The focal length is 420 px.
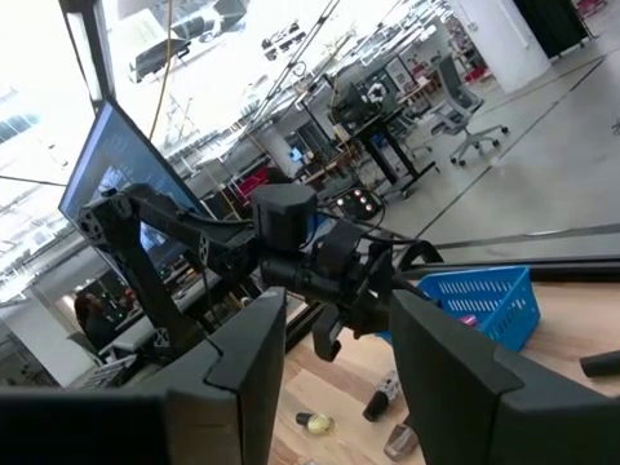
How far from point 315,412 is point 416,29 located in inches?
184.68

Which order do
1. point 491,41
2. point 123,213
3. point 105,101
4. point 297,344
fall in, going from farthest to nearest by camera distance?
point 491,41 → point 105,101 → point 297,344 → point 123,213

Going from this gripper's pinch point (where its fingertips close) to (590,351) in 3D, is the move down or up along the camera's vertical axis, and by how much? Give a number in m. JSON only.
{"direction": "down", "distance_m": 0.082}

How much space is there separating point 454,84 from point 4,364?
5.024 m

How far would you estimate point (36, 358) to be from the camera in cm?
369.3

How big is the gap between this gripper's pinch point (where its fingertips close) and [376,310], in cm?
36.4

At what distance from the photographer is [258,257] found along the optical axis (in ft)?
1.742

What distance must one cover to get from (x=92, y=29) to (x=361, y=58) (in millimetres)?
2922

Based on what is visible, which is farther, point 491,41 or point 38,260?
point 491,41

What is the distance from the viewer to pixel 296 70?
4.330 m

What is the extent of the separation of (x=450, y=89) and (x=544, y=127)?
102.4 cm

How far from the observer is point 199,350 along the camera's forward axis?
0.234ft

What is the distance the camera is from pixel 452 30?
450.1cm

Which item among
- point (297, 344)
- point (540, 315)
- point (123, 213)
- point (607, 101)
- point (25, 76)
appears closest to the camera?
point (540, 315)

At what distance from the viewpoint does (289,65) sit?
4310 millimetres

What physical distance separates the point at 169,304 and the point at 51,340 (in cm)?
378.7

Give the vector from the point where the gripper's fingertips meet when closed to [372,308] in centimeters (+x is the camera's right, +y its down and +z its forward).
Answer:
(6.0, 6.3, 35.1)

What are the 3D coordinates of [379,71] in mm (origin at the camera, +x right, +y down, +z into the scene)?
(723, -1688, 4426)

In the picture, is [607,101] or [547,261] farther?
[607,101]

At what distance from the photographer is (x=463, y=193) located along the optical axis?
134.31 inches

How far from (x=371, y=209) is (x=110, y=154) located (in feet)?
11.208

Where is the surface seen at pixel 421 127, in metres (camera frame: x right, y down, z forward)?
(1.198, -1.130, 4.541)

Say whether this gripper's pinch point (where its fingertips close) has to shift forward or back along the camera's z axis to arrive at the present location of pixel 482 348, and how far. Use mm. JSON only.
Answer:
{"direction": "back", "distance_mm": 37}

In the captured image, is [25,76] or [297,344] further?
[25,76]

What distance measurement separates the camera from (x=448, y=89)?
4.327 meters

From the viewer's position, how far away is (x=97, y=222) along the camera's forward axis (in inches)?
24.36

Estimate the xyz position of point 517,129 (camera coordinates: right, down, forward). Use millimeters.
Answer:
(1887, -936, 3859)
